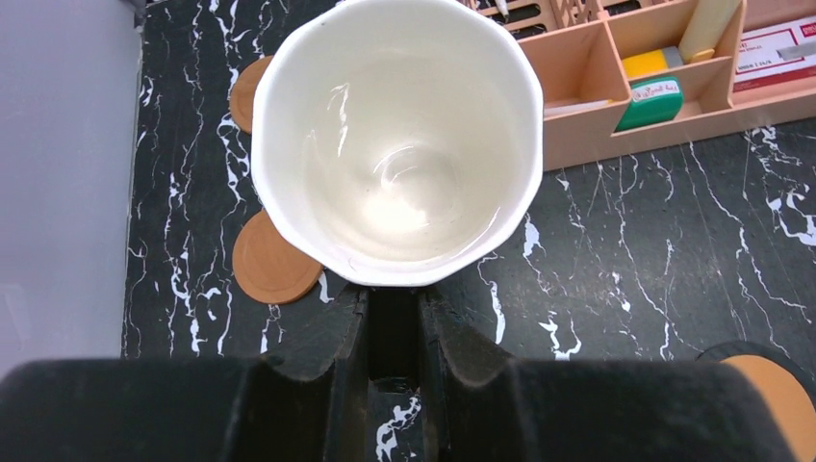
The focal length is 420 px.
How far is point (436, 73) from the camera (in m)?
0.124
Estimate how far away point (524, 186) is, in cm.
11.0
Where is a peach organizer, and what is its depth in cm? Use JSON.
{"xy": [576, 53], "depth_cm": 29.8}
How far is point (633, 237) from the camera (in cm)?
31.6
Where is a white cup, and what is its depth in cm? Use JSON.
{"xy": [397, 156], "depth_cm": 14.2}
